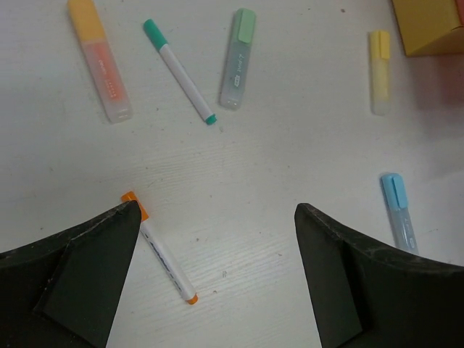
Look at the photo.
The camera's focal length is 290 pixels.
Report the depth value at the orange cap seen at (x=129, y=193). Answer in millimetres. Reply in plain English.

The scene depth at the orange cap seen at (x=129, y=193) is 264 millimeters.

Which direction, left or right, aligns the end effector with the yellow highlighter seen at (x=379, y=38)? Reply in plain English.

Relative to the gripper, the yellow highlighter seen at (x=379, y=38) is on the right.

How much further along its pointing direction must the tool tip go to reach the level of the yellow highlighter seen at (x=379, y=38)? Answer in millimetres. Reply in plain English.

The gripper's remaining advance to be level with the yellow highlighter seen at (x=379, y=38) is 306 millimeters.

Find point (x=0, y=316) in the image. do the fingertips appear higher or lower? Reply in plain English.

The fingertips are higher in the image.

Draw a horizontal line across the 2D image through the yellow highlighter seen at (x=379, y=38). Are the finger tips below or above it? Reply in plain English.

The finger tips appear below the yellow highlighter seen at (x=379, y=38) in the 2D image.

